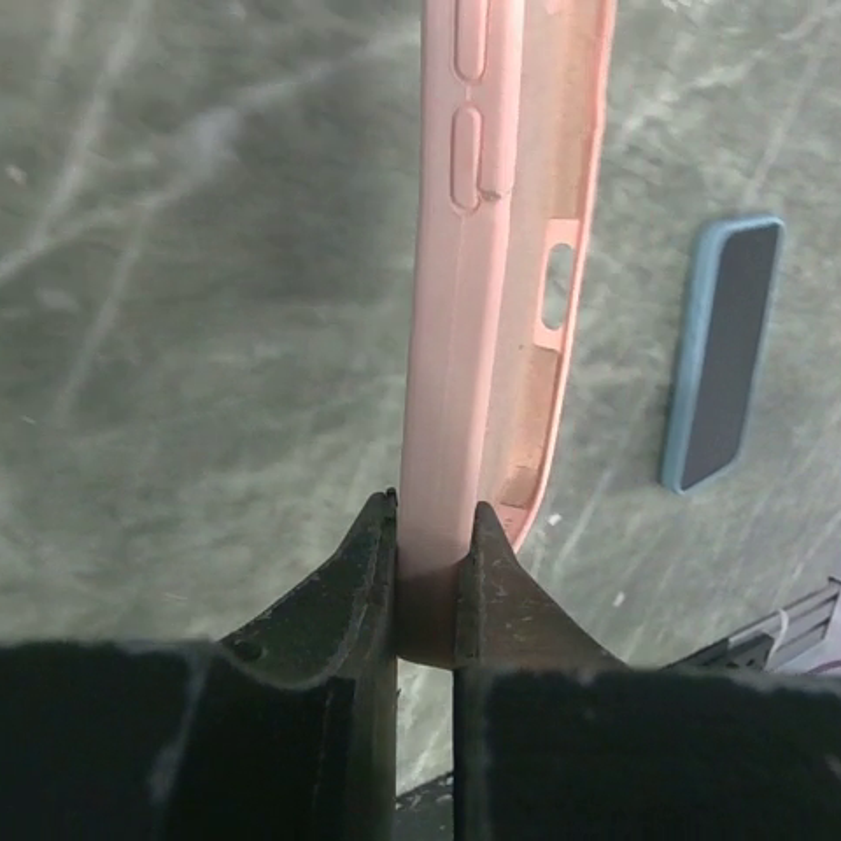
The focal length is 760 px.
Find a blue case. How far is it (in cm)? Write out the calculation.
Pixel: (729, 288)
Opposite edges: (688, 491), (745, 218)
Size in the image = sqrt((745 - 688)**2 + (491 - 218)**2) = 279 px
Real size ~ 15.1 cm
Depth = focal length * real size / size in the image = 760 * 15.1 / 279 = 41.1 cm
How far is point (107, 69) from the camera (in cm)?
17.1
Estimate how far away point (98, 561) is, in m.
0.21
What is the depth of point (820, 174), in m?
0.45
